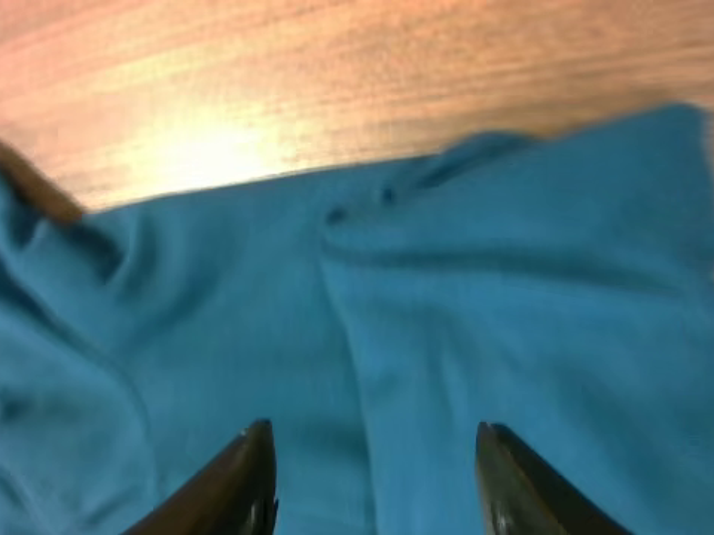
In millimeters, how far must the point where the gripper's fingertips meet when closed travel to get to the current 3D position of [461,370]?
107

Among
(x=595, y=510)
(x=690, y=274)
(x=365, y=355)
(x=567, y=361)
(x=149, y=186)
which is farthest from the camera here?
(x=149, y=186)

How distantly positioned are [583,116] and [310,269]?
129 millimetres

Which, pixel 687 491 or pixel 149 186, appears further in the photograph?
pixel 149 186

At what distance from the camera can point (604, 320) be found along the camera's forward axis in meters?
0.170

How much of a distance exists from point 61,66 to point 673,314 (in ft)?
1.085

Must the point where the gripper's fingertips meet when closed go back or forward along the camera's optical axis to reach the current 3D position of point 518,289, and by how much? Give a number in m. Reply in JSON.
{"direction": "forward", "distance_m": 0.084}

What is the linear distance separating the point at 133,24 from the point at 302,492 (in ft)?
0.822

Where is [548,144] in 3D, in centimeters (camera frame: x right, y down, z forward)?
(7.1, -4.6, 17.5)

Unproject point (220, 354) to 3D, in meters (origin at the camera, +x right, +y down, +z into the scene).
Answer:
(-0.066, 0.043, 0.241)

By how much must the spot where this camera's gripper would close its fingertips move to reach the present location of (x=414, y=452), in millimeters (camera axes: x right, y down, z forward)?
(19, 43, 107)

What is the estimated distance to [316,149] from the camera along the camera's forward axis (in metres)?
0.220

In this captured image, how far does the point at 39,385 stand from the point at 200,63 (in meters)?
0.201

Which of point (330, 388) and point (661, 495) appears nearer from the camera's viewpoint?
point (661, 495)

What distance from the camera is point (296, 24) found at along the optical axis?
0.717 feet

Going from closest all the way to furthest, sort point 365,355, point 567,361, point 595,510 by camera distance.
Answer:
point 595,510
point 567,361
point 365,355

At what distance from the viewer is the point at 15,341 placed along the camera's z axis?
277mm

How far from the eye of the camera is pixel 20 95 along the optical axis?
299 millimetres

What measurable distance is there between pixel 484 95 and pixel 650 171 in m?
0.068

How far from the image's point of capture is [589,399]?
0.175m

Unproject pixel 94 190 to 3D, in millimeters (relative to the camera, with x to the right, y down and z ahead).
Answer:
(-147, -43, 280)

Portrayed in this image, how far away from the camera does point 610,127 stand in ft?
0.544

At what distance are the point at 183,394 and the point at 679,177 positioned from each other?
0.236m

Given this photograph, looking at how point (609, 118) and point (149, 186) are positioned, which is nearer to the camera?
point (609, 118)

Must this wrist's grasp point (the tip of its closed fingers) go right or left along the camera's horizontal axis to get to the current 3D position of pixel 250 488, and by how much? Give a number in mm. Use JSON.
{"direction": "left", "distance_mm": 22}

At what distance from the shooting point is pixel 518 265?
7.10 inches

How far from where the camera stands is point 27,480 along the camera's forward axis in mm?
292
